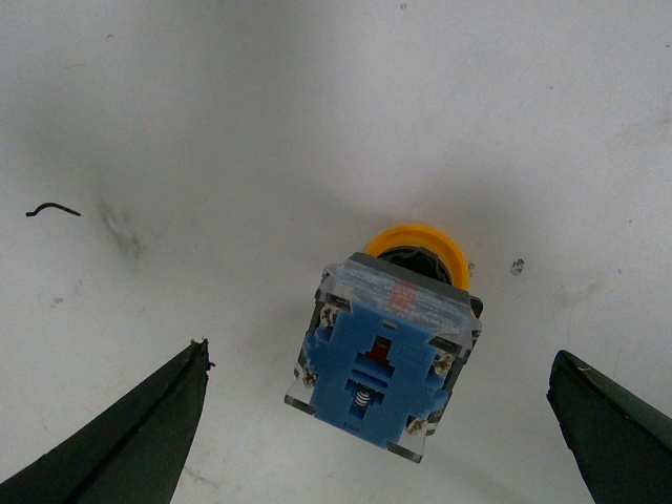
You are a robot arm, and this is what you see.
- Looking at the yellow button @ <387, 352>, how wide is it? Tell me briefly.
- Just about 3.5 centimetres.
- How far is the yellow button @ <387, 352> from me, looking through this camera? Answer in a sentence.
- It's about 8.8 centimetres away.
